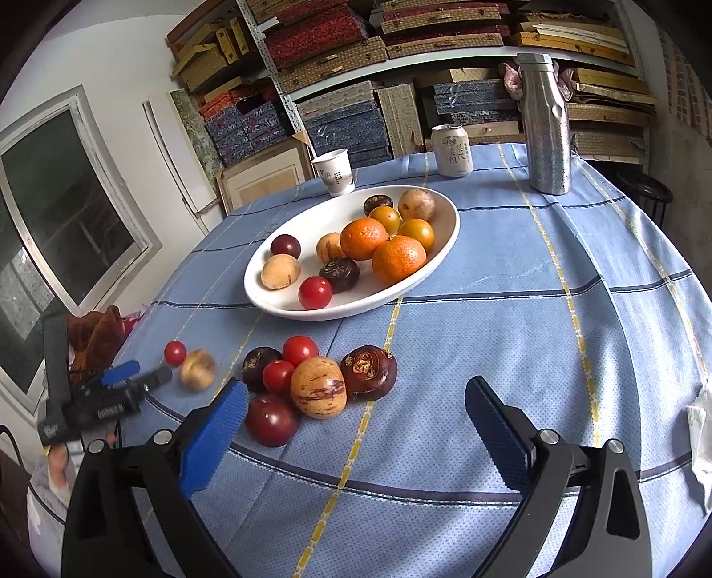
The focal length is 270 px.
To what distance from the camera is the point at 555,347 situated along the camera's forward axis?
16.1 centimetres

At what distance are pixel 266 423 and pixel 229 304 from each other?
0.23 meters

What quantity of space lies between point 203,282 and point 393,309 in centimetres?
36.2

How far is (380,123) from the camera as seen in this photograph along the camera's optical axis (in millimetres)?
1116

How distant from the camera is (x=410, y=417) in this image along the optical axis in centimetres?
16.7

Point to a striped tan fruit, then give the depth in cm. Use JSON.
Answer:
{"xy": [318, 387], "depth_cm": 16.4}

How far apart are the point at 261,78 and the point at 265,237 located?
1.66 metres

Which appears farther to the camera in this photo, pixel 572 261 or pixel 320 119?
pixel 320 119

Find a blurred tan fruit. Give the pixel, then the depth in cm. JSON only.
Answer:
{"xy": [198, 369], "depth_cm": 23.5}

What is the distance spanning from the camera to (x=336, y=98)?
3.480 ft

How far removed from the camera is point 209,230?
4.791ft

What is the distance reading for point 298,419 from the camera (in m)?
0.19

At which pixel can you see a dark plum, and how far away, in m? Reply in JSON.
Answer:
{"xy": [272, 419], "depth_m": 0.162}

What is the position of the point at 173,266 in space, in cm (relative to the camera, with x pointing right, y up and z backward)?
(-100.2, 20.0, -123.6)

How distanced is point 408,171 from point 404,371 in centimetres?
44.4

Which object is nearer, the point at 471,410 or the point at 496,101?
the point at 471,410

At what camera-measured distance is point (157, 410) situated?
0.24 meters

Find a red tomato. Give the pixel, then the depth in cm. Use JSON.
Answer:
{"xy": [175, 352], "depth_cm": 27.9}

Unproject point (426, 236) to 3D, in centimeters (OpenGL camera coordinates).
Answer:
(6.5, 6.4, -25.2)

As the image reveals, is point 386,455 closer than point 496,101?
Yes

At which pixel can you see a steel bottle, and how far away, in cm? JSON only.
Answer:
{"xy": [545, 129], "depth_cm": 24.6}

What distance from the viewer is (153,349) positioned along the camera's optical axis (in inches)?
13.27

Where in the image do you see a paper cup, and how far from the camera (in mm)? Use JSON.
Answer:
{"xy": [335, 177], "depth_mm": 481}
